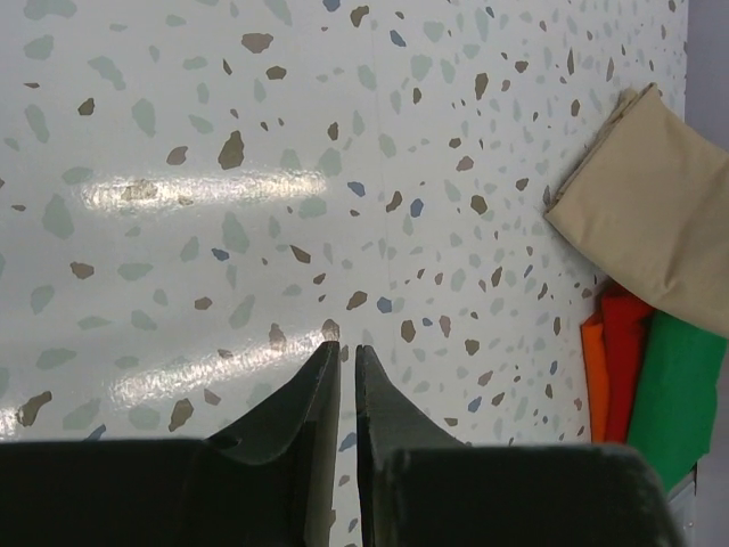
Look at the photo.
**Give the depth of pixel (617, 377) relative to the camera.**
Roughly 48.8 centimeters

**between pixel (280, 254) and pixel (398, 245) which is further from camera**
Pixel (398, 245)

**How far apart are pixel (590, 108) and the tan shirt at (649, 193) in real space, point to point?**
Roughly 10.9 centimeters

